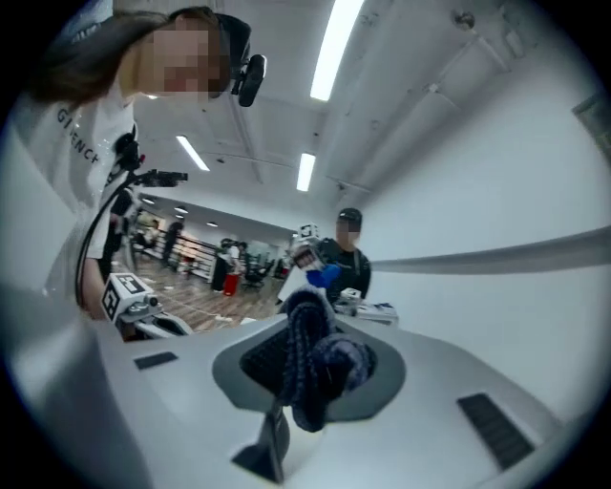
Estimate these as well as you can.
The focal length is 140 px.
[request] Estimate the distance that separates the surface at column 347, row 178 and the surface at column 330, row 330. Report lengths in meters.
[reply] ~3.571 meters
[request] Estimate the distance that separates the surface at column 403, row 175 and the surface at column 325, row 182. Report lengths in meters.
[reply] ~1.936 meters
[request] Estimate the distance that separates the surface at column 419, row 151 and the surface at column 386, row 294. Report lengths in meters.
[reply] ~2.215 meters
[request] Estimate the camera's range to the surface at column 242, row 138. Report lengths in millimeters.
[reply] Close to 2503 millimeters.
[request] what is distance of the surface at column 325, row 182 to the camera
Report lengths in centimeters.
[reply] It's about 347.6 centimeters away.
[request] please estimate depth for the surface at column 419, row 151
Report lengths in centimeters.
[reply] The surface at column 419, row 151 sits about 158.4 centimeters away.
